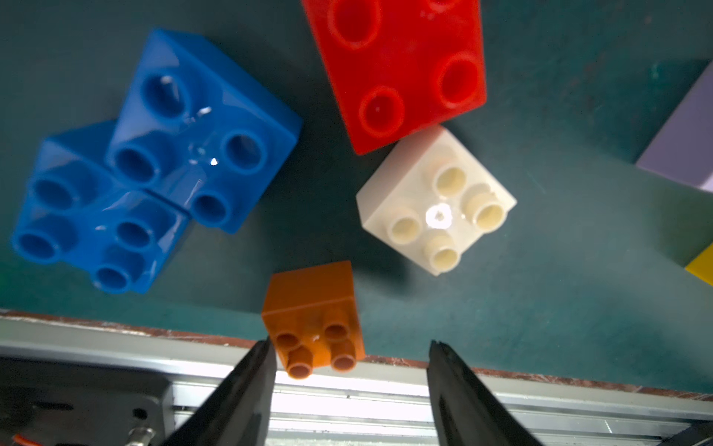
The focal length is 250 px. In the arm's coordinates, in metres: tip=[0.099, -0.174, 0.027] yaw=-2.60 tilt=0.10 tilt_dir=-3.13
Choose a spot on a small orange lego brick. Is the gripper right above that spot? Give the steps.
Small orange lego brick: at (310, 316)
Spot straight below the gripper: (353, 358)
Offset right in the picture ≈ -0.014 m
Offset up in the picture ≈ 0.024 m
Picture right, in the arm's axes = (cos(yaw), sin(yaw)) = (cos(-2.60), sin(-2.60)) = (-0.857, -0.516)
Picture up, in the arm's axes = (-sin(yaw), cos(yaw)) = (0.516, -0.857)
Move = offset right × picture right + offset up × picture up = -0.014 × (-0.857, -0.516) + 0.024 × (0.516, -0.857) = (0.024, -0.013) m
Target = tip + move = (0.099, -0.174) + (0.024, -0.013) = (0.123, -0.187) m
Length of the move = √(0.024² + (-0.013)²) = 0.027 m
Lined up (within 0.02 m)? 0.027 ≥ 0.02, so no
